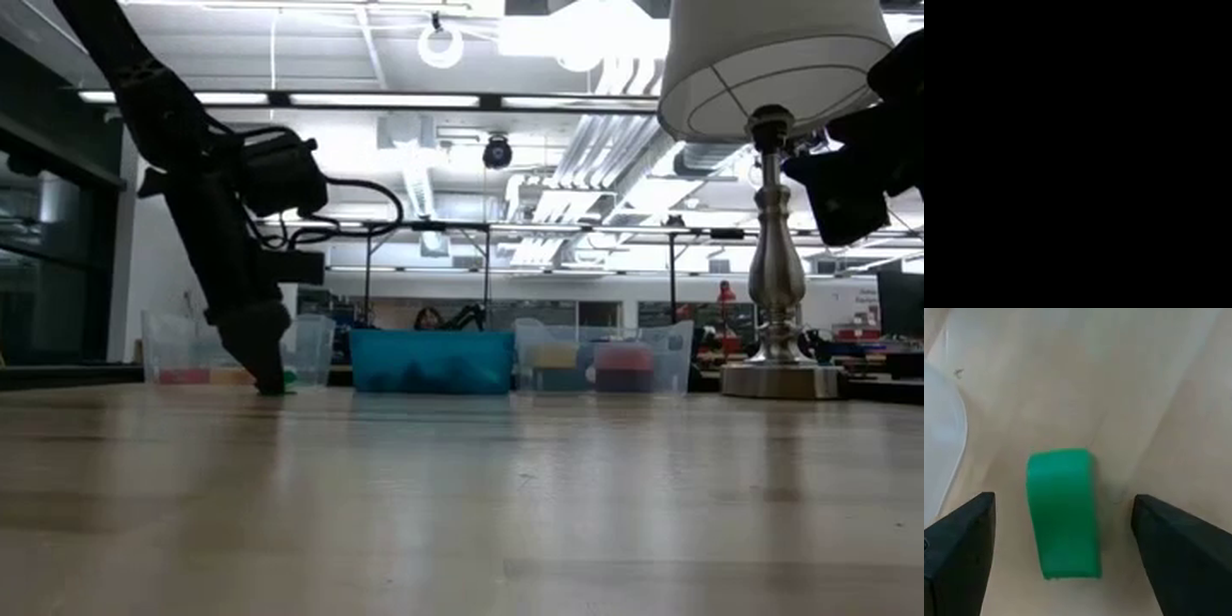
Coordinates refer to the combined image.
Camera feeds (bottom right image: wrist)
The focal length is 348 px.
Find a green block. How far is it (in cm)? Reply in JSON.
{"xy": [1063, 513], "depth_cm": 8.9}
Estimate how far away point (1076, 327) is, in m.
0.108
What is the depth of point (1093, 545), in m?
0.091
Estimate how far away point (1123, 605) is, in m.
0.100
